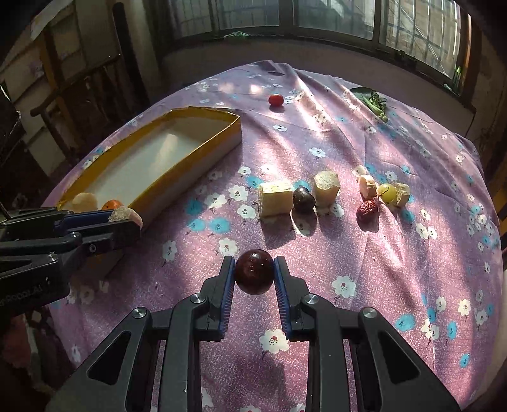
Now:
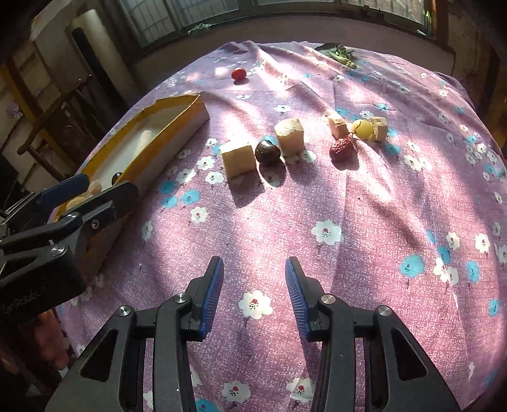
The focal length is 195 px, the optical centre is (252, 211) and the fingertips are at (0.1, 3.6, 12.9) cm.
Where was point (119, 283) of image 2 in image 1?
[128, 295]
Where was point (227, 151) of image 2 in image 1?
[269, 193]
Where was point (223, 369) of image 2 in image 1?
[241, 395]
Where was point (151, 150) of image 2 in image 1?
[184, 165]
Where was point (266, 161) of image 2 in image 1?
[301, 209]
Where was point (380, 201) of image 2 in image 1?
[391, 266]
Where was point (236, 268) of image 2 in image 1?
[261, 307]
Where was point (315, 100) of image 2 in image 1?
[349, 152]
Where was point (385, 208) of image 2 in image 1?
[394, 273]
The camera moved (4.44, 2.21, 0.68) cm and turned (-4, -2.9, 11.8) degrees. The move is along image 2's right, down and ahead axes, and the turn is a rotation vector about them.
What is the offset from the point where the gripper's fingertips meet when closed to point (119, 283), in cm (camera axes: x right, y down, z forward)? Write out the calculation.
Match in image 1: (128, 295)
Lens distortion: too large to triangulate
Estimated depth ≈ 16.8 cm
Right of the camera ≈ -14.7 cm
Down from the camera ≈ 7.9 cm
Offset = (right, down, depth) - fingertips = (-14.7, 7.9, 16.8) - (0.1, 3.6, 12.9) = (-14.8, 4.3, 3.9) cm
Between the fingers? no
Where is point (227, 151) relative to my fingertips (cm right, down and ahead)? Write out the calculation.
Match in image 1: (269, 193)
Lens distortion: small
Without the rotation = (269, 193) rotated by (4, 2.9, -11.8) degrees = (274, 175)
Shift in x = 274 - 227 = 47 px
Pixels from centre = 274 - 252 = 22 px
Depth = (focal length * move right - pixels from centre * move ahead) / shift = (195 * 4.44 - 22 * 0.68) / 47 = (865.8 - 14.96) / 47 = 850.84 / 47 = 18.1 cm
Right of the camera ≈ -2.3 cm
Down from the camera ≈ -5.8 cm
Offset = (right, down, depth) - fingertips = (-2.3, -5.8, 18.1) - (0.1, 3.6, 12.9) = (-2.4, -9.4, 5.2) cm
Between the fingers? no
